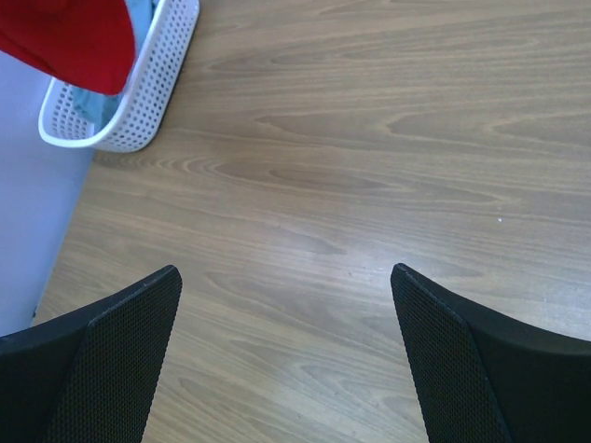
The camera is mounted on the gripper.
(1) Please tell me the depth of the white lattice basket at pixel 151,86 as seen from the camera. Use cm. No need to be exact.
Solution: Looks like 56 centimetres.
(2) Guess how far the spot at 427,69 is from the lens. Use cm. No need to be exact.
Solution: Roughly 41 centimetres from the viewpoint.
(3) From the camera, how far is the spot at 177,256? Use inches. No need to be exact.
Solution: Depth: 20 inches.
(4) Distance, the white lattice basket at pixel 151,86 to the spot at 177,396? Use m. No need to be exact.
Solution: It's about 0.45 metres.
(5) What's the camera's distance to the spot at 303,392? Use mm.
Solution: The spot at 303,392 sits about 380 millimetres away.
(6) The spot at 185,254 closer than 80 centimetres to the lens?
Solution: yep
